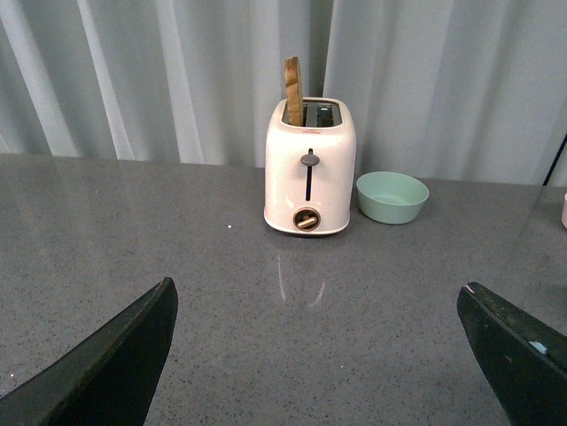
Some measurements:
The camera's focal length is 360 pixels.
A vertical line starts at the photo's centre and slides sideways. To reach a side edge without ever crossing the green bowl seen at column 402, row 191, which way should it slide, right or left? left
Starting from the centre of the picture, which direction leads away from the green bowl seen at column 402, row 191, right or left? left
